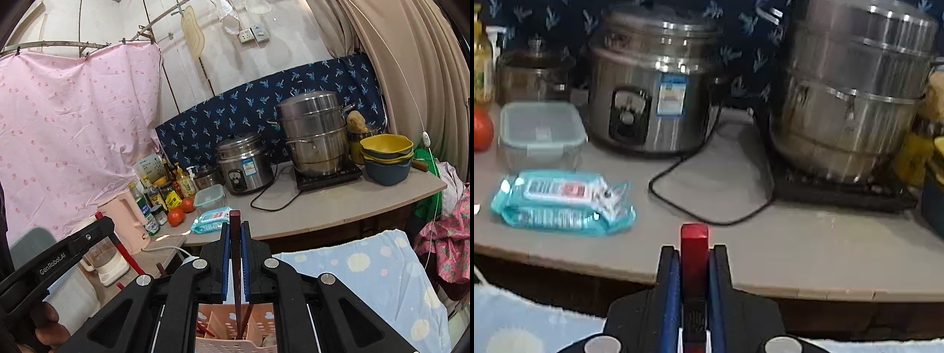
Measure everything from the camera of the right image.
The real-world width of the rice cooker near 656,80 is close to 0.222 m.
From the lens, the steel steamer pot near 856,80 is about 0.701 m away.
